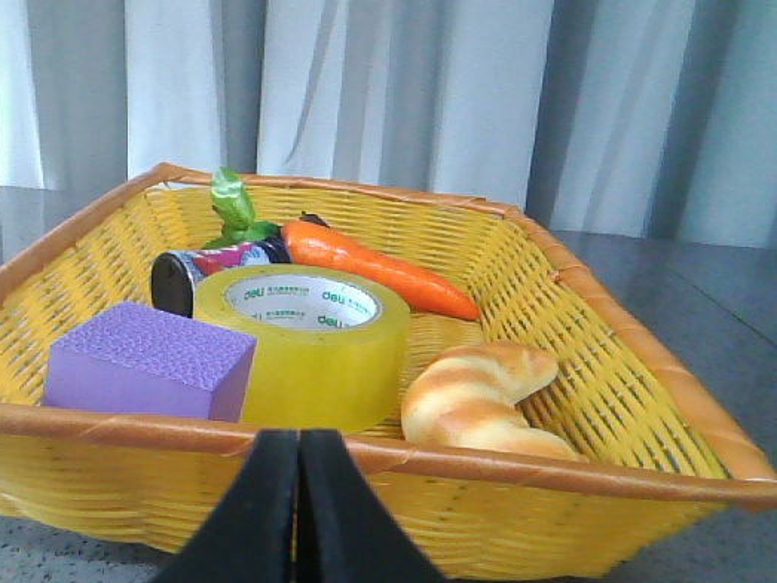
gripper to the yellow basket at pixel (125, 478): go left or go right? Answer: Left.
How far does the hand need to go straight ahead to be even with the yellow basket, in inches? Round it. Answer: Approximately 4 inches.
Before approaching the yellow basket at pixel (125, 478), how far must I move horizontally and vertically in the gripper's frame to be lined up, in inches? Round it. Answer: 2 inches left; 3 inches down.
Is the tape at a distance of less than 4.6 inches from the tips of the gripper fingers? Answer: No.
